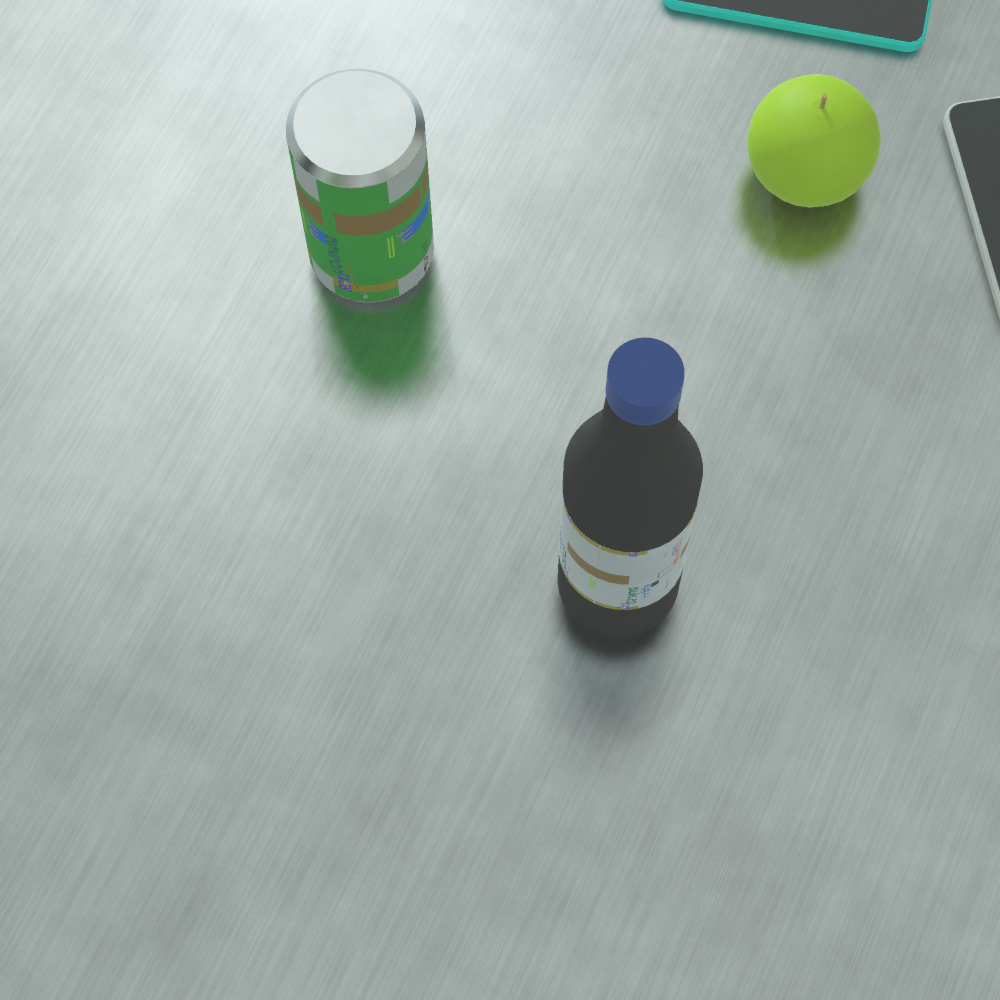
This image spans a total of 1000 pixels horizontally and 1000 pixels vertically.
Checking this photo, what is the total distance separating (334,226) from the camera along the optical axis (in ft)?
3.240

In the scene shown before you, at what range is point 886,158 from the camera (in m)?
1.091

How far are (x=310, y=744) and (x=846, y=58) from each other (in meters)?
0.479

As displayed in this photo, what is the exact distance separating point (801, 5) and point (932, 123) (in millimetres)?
99

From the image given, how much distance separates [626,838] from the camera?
0.950 metres

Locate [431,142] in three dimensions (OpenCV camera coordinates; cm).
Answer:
(-3.7, -19.3, 109.7)

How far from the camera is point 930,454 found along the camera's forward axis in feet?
3.359

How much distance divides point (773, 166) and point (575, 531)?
0.850ft

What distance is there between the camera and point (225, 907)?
939mm

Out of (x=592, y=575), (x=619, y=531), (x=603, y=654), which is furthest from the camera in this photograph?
(x=603, y=654)

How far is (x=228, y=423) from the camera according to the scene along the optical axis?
3.391 feet

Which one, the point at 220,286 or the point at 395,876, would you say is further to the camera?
the point at 220,286

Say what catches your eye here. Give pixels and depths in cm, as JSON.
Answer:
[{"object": "bottle", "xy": [629, 496], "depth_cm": 84.4}]

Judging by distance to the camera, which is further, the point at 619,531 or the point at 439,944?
the point at 439,944

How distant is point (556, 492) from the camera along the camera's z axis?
3.338 ft

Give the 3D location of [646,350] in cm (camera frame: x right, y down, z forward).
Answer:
(5.7, -5.8, 79.0)

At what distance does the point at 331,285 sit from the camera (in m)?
1.051

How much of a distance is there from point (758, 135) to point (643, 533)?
280mm
